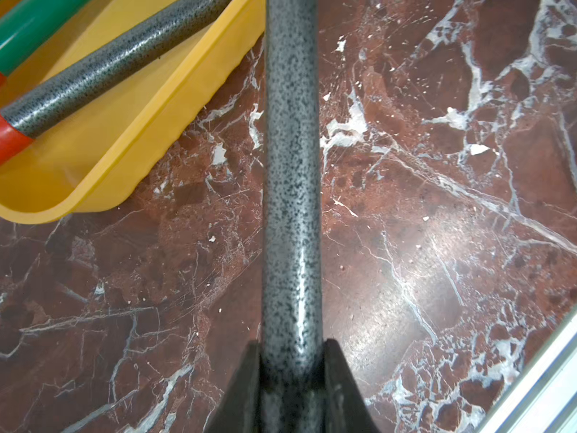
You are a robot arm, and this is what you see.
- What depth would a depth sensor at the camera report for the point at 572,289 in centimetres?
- 21.4 cm
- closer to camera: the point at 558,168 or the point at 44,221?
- the point at 44,221
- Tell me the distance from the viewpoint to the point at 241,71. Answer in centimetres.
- 24.5 cm
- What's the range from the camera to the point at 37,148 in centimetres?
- 24.8 cm
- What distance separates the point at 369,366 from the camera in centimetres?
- 22.5 cm
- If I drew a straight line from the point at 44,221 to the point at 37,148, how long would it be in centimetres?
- 12.4 cm
